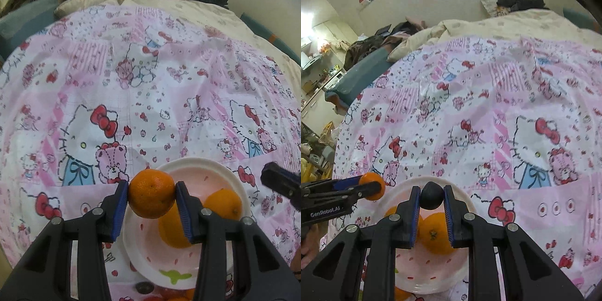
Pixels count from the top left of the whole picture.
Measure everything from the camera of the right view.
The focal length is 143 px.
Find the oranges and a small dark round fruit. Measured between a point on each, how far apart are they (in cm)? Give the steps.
Oranges: at (435, 234), depth ≈ 15.5 cm
Small dark round fruit: at (432, 195), depth ≈ 10.7 cm
Difference in the image plane ≈ 6.5 cm
Depth difference = 15.5 - 10.7 = 4.8 cm
Total distance = √(difference in the image plane² + depth difference²) = √(6.5² + 4.8²) = 8.1 cm
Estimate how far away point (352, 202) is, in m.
0.134
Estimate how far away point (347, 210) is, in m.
0.122
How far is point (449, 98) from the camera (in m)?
0.336
